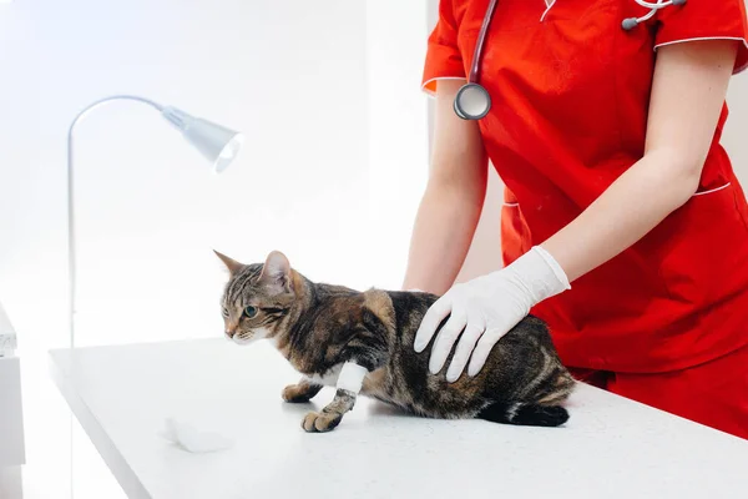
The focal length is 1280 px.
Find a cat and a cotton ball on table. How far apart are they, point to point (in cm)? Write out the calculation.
Cat: at (385, 351), depth ~ 142.6 cm
Cotton ball on table: at (193, 437), depth ~ 132.4 cm
Offset in the image plane ~ 21.6 cm
Depth offset = 142.6 - 132.4 = 10.2 cm
Straight-line distance = sqrt(offset in the image plane**2 + depth offset**2) = sqrt(21.6**2 + 10.2**2) = 23.9 cm
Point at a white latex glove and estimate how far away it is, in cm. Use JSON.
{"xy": [488, 311], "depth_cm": 148.2}
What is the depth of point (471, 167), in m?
1.883
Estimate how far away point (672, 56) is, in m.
1.599
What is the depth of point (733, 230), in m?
1.713
